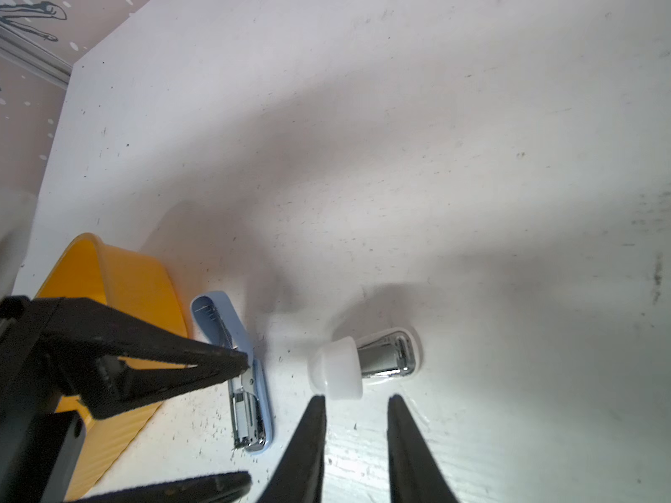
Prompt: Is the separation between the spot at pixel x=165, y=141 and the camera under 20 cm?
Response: No

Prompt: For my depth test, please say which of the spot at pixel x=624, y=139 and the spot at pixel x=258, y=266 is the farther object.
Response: spot at pixel x=258, y=266

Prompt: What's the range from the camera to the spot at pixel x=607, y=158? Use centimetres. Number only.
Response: 13.1

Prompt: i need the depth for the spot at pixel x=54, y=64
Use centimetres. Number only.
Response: 64.9

